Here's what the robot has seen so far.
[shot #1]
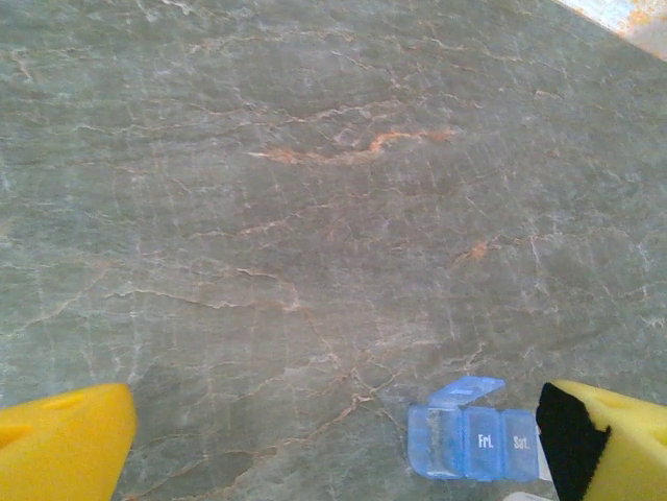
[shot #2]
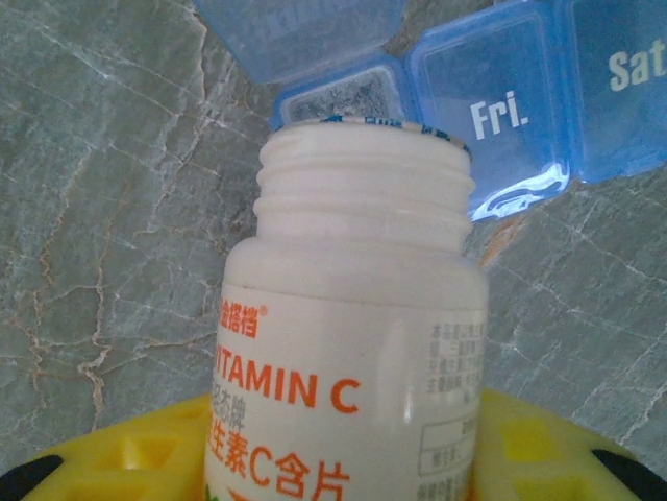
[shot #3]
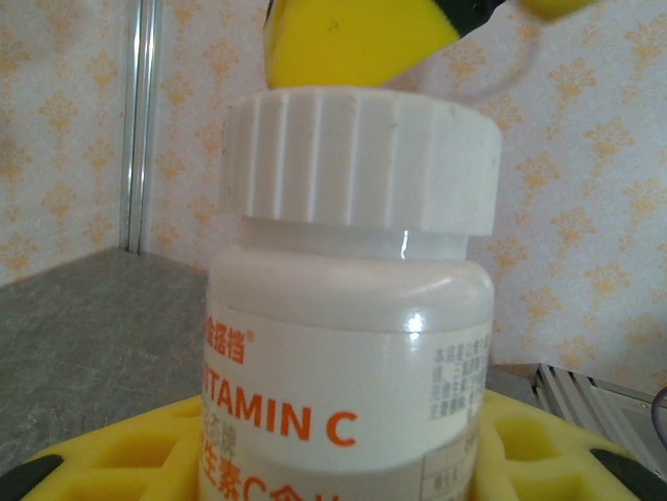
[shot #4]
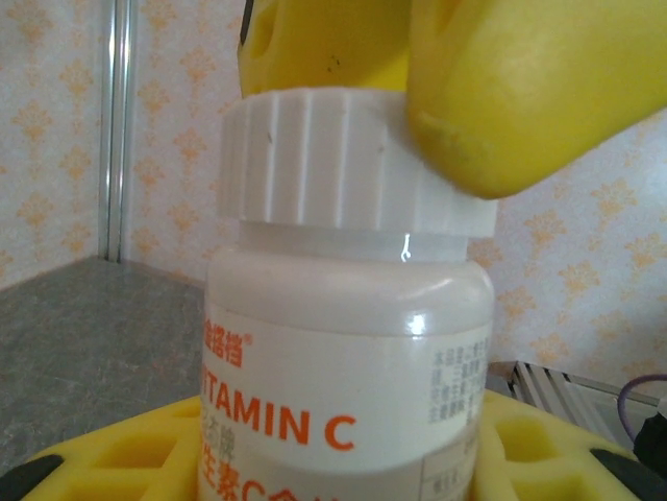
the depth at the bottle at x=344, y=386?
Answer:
~51 mm.
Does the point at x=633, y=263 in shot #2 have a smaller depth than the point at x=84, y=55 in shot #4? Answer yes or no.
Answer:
Yes.
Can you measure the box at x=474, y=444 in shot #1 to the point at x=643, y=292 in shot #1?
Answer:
~261 mm.
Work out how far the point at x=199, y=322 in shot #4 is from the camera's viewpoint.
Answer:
~581 mm.
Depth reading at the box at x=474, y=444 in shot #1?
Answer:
~244 mm.
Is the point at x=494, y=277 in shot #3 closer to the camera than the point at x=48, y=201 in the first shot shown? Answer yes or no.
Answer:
No.
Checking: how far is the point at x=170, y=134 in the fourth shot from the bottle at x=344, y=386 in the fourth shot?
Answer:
~707 mm.
